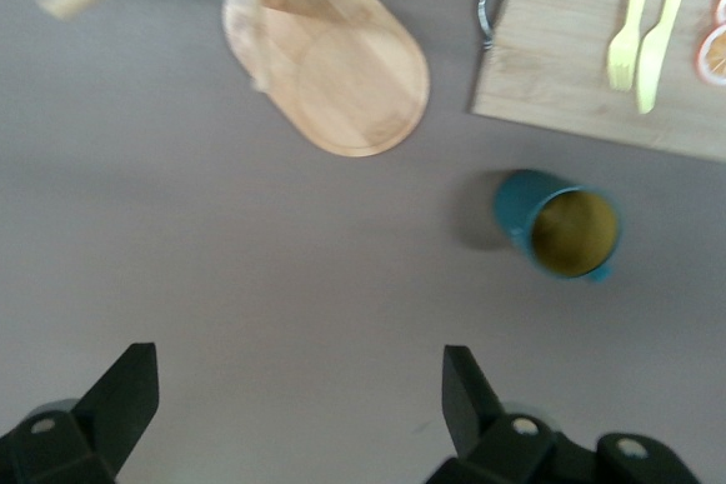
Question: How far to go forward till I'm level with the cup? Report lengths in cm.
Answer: 32.5 centimeters in the pointing direction.

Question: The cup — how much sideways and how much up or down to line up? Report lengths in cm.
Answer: Shift 24.6 centimeters to the right and 0.1 centimeters up.

